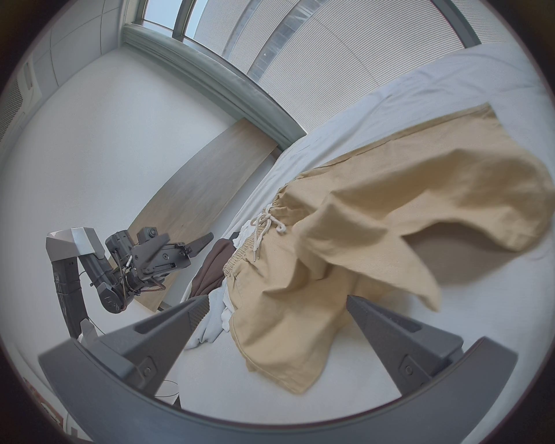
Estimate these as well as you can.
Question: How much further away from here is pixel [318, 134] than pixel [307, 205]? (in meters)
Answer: 0.551 meters

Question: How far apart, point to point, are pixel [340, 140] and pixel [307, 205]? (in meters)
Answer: 0.346 meters

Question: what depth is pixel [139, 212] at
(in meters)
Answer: 0.697 meters

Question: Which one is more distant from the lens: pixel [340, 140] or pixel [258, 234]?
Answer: pixel [340, 140]

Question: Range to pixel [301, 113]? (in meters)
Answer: 1.023 meters

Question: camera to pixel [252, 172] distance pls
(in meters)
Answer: 1.066 meters

